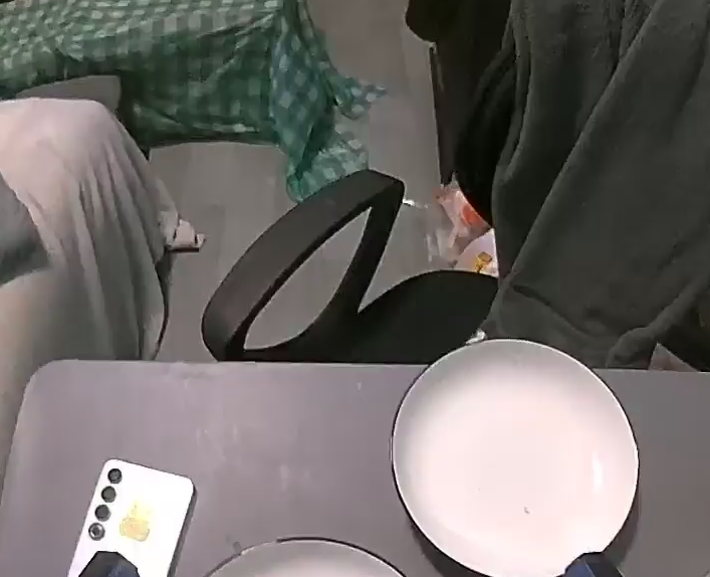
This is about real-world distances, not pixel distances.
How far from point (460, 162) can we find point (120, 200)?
2.398ft

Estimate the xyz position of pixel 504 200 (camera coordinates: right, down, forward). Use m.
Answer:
(0.163, -0.099, 0.661)

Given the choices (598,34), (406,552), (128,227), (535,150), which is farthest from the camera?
(128,227)

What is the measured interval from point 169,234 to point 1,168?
487 mm

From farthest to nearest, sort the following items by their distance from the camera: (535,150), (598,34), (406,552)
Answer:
1. (535,150)
2. (598,34)
3. (406,552)

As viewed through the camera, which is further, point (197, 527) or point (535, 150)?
point (535, 150)

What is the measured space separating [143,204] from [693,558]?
45.57 inches

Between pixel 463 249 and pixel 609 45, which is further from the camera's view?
pixel 463 249

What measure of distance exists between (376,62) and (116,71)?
2.582 ft

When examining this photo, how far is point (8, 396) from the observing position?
0.74 meters

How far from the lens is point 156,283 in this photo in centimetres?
125.1

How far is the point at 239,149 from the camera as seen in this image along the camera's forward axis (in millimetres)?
1575

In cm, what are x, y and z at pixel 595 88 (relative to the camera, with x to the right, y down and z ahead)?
(22.7, -19.8, 53.9)

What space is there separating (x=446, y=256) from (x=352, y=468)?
0.93 metres

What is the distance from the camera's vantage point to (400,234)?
1400 millimetres

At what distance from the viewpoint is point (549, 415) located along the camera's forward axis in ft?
1.37

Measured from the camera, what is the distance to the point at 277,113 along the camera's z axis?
56.23 inches

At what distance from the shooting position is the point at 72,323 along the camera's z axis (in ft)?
3.05

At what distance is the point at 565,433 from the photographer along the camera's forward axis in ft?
1.35

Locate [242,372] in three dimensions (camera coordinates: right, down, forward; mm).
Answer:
(-85, 62, 457)

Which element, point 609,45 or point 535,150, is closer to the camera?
point 609,45

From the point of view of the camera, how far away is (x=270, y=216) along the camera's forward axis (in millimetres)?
1443

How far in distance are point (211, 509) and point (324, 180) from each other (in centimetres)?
118.1
